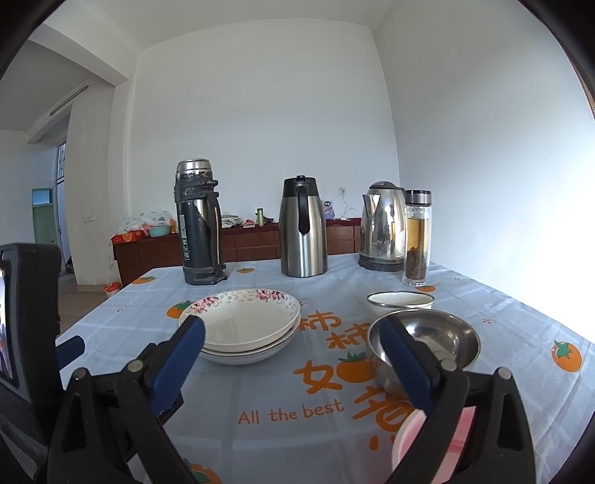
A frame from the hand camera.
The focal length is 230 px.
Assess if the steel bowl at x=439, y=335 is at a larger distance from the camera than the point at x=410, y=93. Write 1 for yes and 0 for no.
0
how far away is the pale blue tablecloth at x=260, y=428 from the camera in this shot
166 millimeters
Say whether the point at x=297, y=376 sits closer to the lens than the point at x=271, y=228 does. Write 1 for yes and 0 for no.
1
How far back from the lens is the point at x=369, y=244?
627 millimeters
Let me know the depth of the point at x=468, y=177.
1402 millimeters
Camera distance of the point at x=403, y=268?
500 millimeters
